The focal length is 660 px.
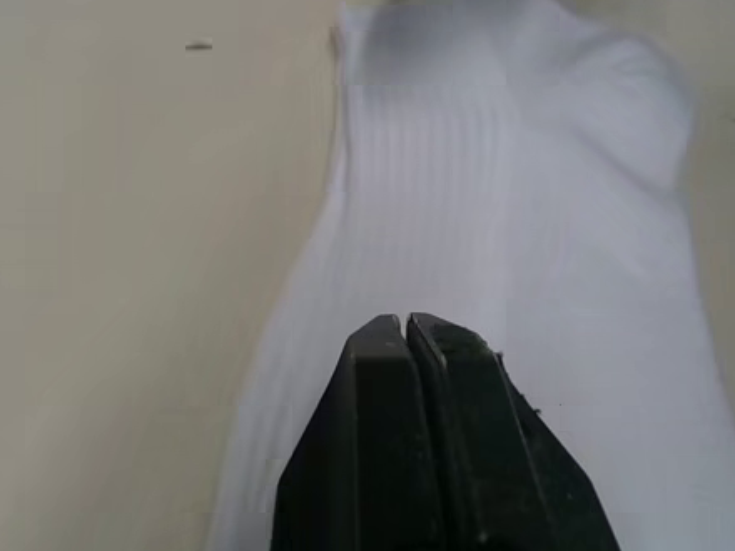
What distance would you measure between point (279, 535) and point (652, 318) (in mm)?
107

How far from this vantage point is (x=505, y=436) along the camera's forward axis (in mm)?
67

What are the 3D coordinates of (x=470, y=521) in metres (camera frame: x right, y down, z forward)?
(0.009, 0.022, 0.058)

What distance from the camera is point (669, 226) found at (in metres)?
0.160

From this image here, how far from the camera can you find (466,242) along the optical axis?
146mm

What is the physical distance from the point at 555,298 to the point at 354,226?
0.046 metres

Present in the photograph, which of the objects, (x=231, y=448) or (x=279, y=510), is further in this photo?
(x=231, y=448)

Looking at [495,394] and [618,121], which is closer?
[495,394]

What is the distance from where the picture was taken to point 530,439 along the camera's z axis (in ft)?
0.223

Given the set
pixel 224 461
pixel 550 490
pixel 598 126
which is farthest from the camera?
pixel 598 126

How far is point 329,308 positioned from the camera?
0.138m

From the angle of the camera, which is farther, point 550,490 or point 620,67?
point 620,67

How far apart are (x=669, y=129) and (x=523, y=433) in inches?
5.53

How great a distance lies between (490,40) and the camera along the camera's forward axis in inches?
7.18

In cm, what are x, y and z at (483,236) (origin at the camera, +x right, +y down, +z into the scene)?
(2.6, -0.9, 14.8)

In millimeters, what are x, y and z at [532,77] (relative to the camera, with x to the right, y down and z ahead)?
(44, -53, 176)

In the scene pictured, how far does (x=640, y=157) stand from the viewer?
0.170 metres

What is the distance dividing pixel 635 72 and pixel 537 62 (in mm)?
30

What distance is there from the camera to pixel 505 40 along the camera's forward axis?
183mm

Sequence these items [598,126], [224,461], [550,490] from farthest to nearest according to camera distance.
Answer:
[598,126] → [224,461] → [550,490]

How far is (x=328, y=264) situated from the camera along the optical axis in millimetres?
145

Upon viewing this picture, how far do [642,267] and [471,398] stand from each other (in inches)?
3.80

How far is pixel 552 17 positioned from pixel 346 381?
161 mm
